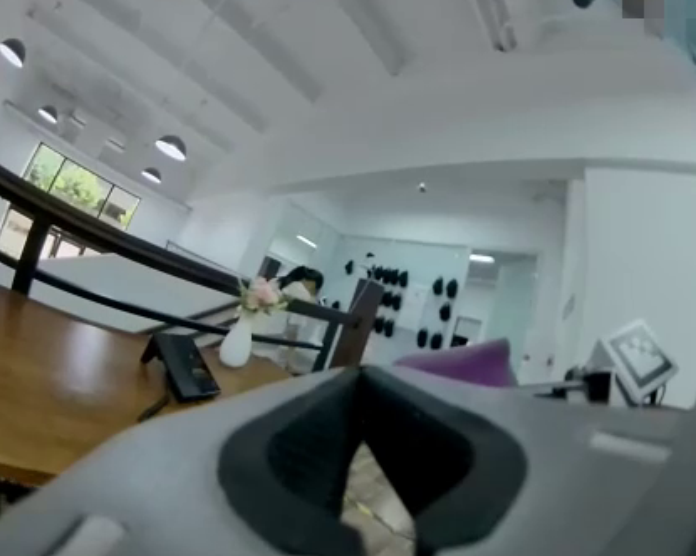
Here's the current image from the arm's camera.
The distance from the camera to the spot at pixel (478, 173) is 64 in.
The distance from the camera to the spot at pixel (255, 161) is 156 in.
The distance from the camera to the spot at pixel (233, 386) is 30 in.
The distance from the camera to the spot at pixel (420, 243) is 169 in.
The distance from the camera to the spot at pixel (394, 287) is 171 in.
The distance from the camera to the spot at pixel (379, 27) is 80 in.
